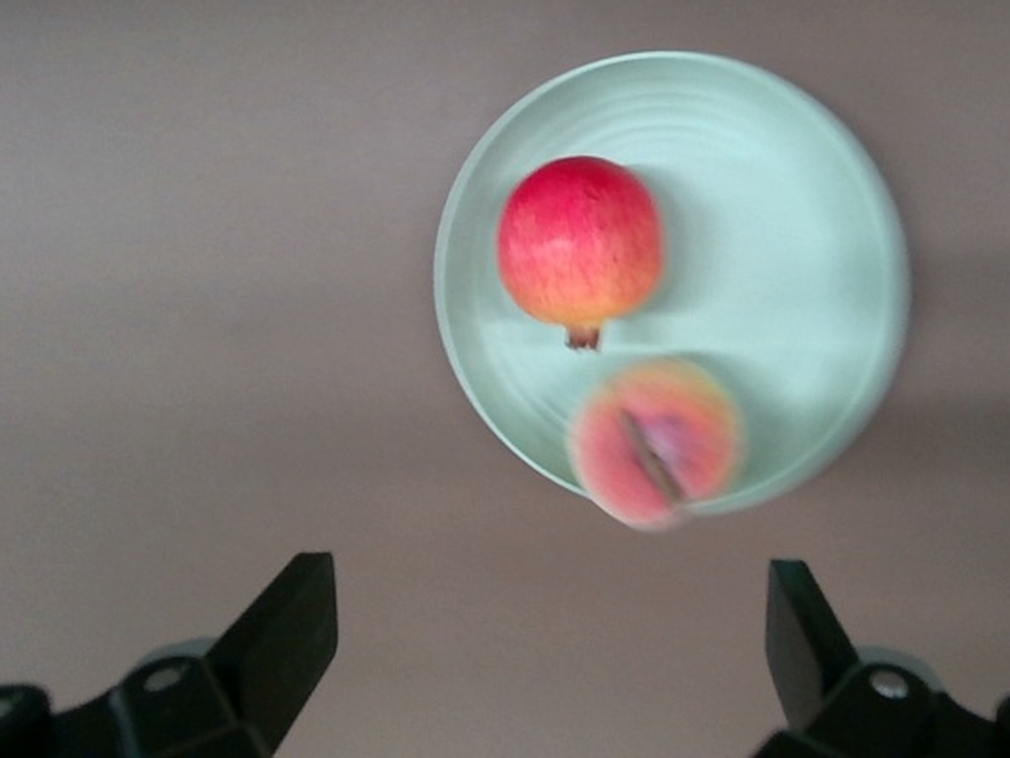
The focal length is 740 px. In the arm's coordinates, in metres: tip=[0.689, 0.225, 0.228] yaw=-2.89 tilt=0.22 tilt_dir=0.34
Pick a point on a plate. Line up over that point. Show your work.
Plate: pixel (802, 253)
Going straight down, the gripper lands at: (663, 386)
Error right in the picture ≈ 0.061 m
Error up in the picture ≈ 0.057 m
Picture right, in the arm's axes = (cos(yaw), sin(yaw)) = (cos(-2.89), sin(-2.89)) = (-0.969, -0.249)
Picture up, in the arm's axes = (-sin(yaw), cos(yaw)) = (0.249, -0.969)
Move = error right * picture right + error up * picture up = 0.061 * (-0.969, -0.249) + 0.057 * (0.249, -0.969) = (-0.045, -0.070) m
New position = tip + move = (0.689, 0.225) + (-0.045, -0.070) = (0.644, 0.155) m
Distance to move = sqrt((-0.045)^2 + (-0.070)^2) = 0.083 m
Lined up before moving (within 0.02 m)? 0.083 >= 0.02, so no
